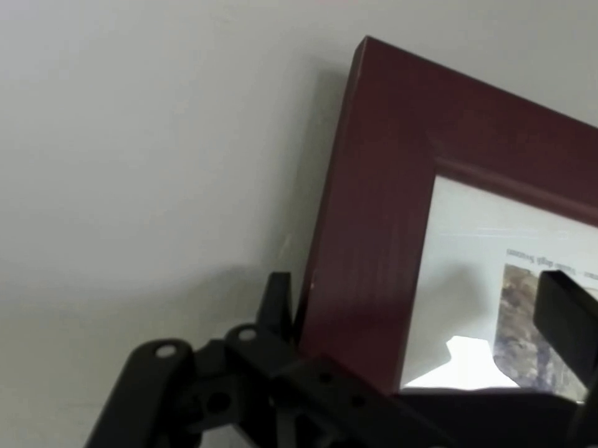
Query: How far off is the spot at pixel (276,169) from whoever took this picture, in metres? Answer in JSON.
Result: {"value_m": 0.172}
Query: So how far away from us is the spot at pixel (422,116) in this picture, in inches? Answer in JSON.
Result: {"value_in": 6.5}
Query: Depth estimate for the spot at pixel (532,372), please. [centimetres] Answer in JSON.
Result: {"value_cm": 17.2}
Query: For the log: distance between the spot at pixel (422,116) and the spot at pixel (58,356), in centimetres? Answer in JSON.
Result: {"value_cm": 14.7}
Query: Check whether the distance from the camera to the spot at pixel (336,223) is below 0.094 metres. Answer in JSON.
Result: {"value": false}
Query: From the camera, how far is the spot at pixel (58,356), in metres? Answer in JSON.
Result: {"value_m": 0.151}
